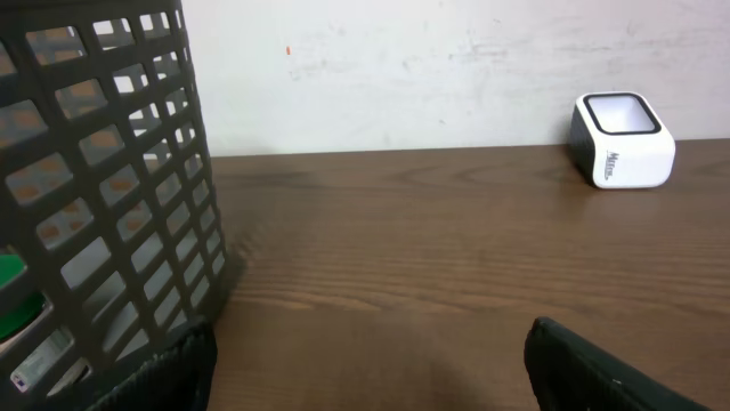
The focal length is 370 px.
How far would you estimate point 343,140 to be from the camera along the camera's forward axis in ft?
2.045

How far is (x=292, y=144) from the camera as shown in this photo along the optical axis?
0.639 m

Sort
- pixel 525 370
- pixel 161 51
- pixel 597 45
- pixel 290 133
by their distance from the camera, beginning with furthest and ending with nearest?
pixel 290 133
pixel 597 45
pixel 525 370
pixel 161 51

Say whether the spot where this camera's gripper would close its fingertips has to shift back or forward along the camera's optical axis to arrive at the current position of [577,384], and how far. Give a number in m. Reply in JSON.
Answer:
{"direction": "back", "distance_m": 0.022}

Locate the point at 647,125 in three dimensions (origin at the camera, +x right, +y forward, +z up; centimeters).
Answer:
(33.7, 44.2, 9.8)

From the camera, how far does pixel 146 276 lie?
0.230m

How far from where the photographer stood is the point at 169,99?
27.1 cm

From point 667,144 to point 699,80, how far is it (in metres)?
0.182

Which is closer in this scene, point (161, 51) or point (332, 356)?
point (161, 51)

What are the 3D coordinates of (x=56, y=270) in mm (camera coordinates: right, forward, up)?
(-143, 168, -29)

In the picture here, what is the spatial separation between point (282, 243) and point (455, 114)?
1.104 ft

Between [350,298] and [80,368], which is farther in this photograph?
[350,298]

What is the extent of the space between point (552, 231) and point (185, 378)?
39.1 centimetres

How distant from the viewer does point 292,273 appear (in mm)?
374

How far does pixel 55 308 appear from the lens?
16.8cm

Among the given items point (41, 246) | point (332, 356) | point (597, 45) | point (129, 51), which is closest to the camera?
point (41, 246)

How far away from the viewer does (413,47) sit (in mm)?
534

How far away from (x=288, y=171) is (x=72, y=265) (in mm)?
400

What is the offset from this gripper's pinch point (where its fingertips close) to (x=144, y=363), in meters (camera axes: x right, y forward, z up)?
(-0.043, -0.024, 0.003)

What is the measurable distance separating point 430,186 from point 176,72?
33.0cm

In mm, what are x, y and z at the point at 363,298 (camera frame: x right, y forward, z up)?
(-5, 336, -84)

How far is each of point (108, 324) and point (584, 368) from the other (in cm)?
22.9

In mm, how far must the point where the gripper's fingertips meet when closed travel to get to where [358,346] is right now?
212

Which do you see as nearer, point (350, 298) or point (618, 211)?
point (350, 298)

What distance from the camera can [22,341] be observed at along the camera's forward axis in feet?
0.507

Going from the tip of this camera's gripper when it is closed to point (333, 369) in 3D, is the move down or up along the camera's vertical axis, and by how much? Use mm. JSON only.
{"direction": "down", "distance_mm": 89}

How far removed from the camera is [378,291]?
34.2 centimetres
